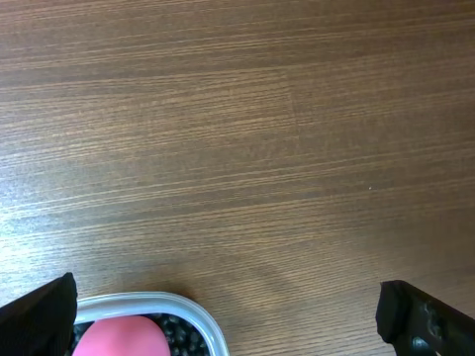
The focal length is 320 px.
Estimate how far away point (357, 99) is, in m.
0.283
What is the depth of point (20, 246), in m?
0.267
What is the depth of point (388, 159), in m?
0.280
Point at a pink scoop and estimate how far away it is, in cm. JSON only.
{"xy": [124, 335], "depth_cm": 20.2}
